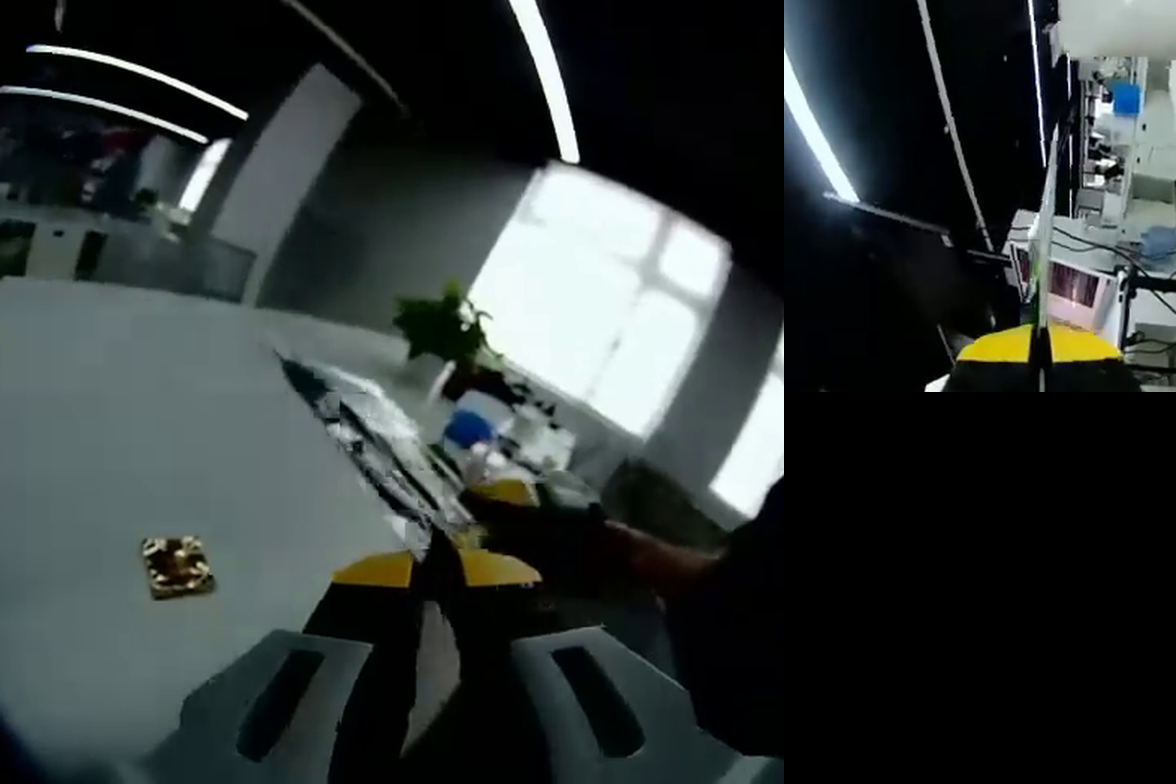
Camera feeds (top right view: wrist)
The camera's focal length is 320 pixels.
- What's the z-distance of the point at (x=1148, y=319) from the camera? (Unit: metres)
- around 1.735 m
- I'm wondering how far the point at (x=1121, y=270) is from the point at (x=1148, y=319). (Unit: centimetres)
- around 156.6 cm
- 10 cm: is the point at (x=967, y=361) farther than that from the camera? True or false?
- false
